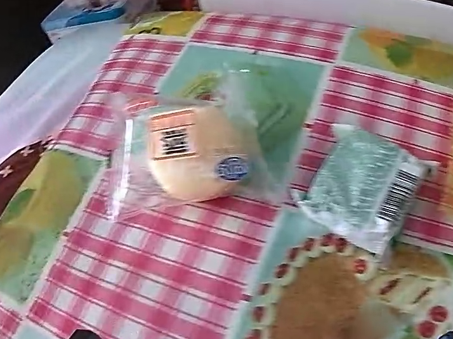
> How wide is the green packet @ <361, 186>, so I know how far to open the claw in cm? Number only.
5
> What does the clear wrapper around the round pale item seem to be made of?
Clear plastic
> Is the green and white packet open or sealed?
Sealed
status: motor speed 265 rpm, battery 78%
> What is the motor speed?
265 rpm
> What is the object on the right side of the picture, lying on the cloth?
A green and white packet with a barcode
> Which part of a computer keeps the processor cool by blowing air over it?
The fan
